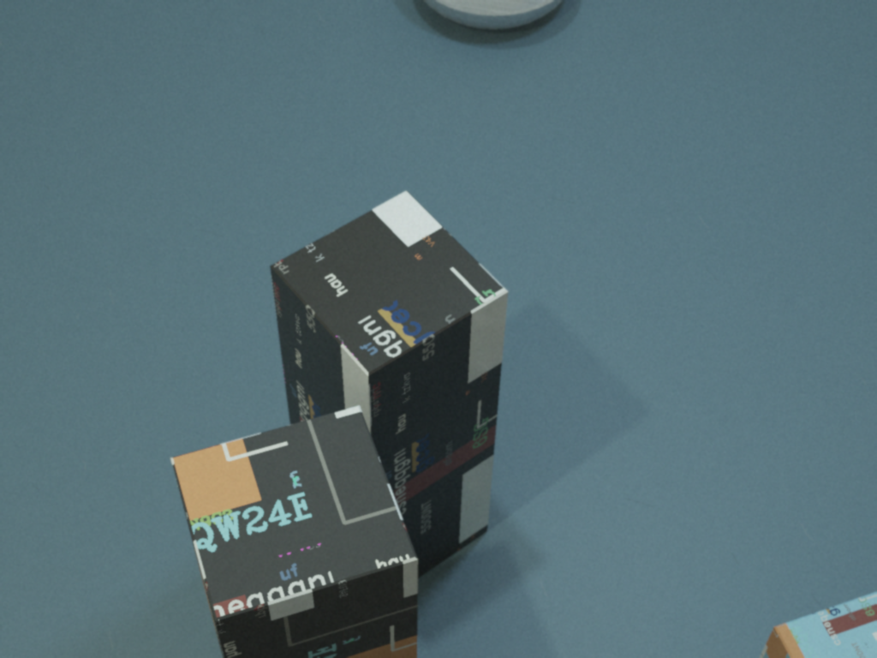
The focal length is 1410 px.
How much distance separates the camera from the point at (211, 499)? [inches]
19.8
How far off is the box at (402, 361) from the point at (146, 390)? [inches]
10.6
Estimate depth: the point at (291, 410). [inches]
25.5
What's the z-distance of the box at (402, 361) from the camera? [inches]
21.5
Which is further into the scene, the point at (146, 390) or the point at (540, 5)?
point at (540, 5)
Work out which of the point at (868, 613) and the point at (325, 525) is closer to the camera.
point at (325, 525)
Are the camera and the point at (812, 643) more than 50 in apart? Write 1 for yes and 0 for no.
0
